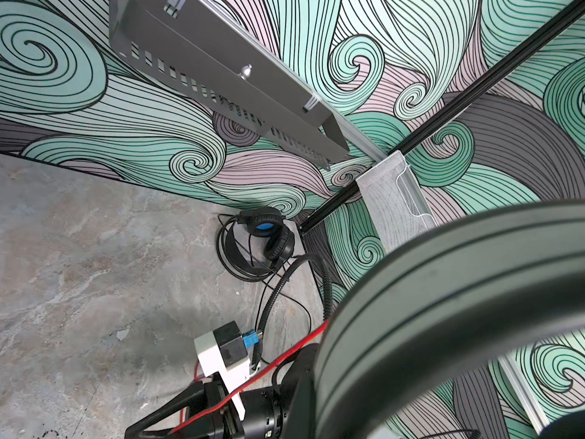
For this photo, is the surface at (37, 206) or the surface at (266, 147) closer to the camera? Tell me briefly. The surface at (37, 206), it seems.
Tell me whether the surface at (264, 400) is closer to the camera than the surface at (371, 15). Yes.
What depth does the camera see the surface at (326, 192) at (metres)? Tell me briefly. Depth: 0.954 m.
depth from camera for the surface at (176, 81)
Use metres. Tell me briefly. Estimated at 0.358 m.
Distance of the surface at (134, 40) from the lens (metres)? Tell me briefly. Close to 0.313 m.
How far are the surface at (134, 40) and the surface at (264, 400) from each other (metres)? Tell me briefly. Around 0.413 m, point to point.
